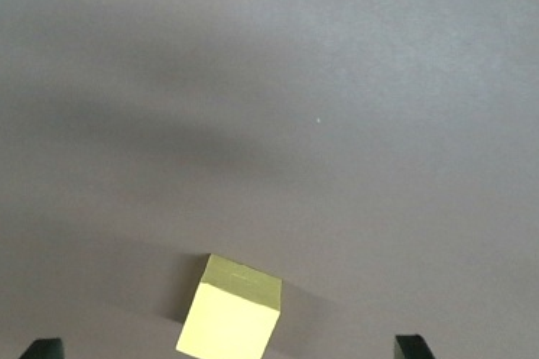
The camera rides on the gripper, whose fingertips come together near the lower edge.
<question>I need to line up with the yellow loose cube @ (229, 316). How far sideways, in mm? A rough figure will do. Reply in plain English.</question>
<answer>16 millimetres to the left to line up with the yellow loose cube @ (229, 316).</answer>
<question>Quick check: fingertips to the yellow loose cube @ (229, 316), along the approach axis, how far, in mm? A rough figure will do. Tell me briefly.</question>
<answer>Something like 240 millimetres.</answer>
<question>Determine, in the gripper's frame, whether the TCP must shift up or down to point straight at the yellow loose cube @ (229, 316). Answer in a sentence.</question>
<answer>In the gripper's frame, pointing straight at the yellow loose cube @ (229, 316) requires the gripper to move down.</answer>
